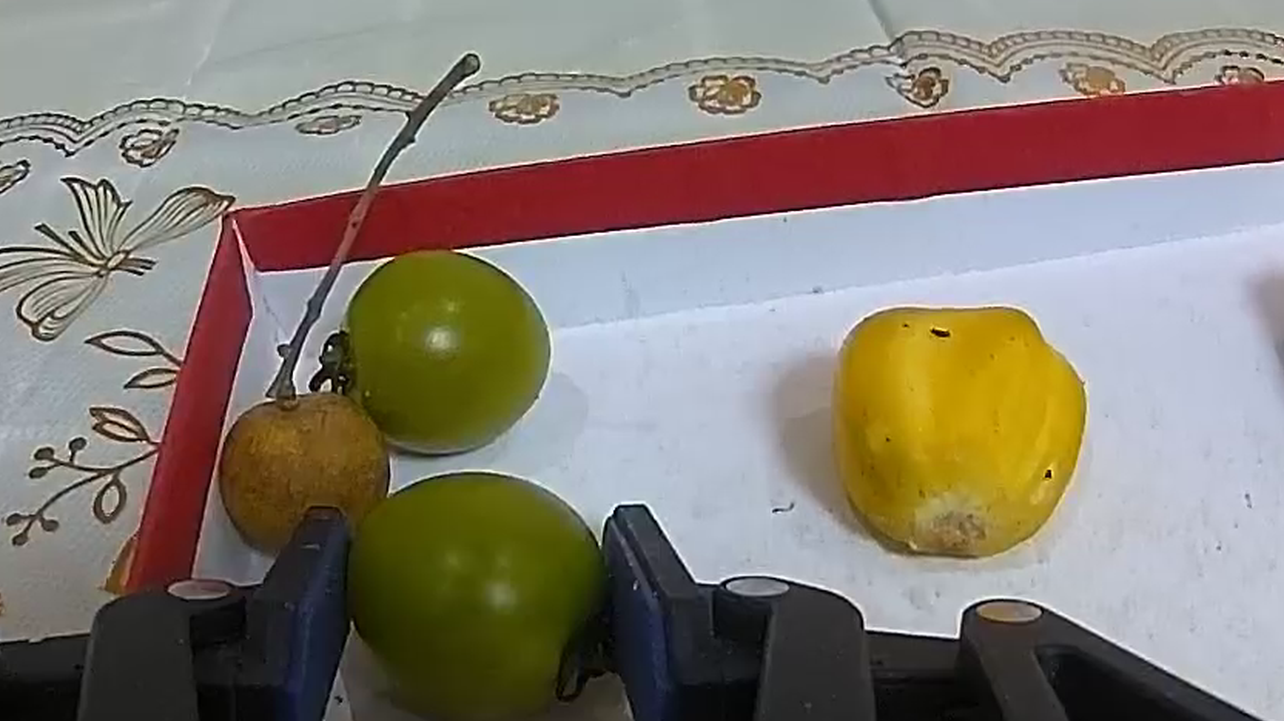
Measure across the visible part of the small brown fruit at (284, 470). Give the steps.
Real size ≈ 2.7 cm
Opposite edges: (219, 492), (381, 438)
Size in pixels = √((381 − 219)² + (492 − 438)²) = 171 px
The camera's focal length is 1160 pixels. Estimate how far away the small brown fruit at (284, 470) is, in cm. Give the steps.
Depth = focal length × real size ÷ size in pixels = 1160 × 2.7 ÷ 171 = 18.3 cm
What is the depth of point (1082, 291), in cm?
20.9
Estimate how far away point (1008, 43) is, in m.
0.303
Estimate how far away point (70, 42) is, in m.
0.385
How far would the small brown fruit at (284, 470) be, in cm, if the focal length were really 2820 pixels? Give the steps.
Depth = focal length × real size ÷ size in pixels = 2820 × 2.7 ÷ 171 = 44.5 cm
